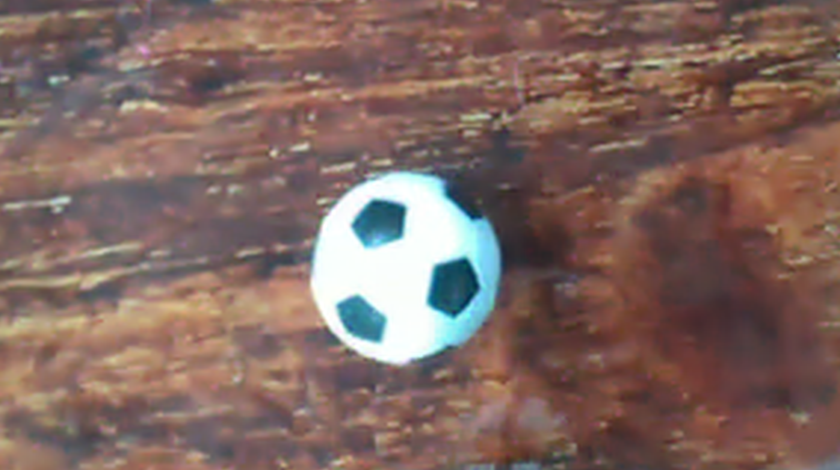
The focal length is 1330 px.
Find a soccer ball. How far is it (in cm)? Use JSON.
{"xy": [409, 264], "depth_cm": 23.6}
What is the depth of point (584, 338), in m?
0.272
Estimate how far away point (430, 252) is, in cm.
23.7
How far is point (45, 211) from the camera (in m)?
0.271
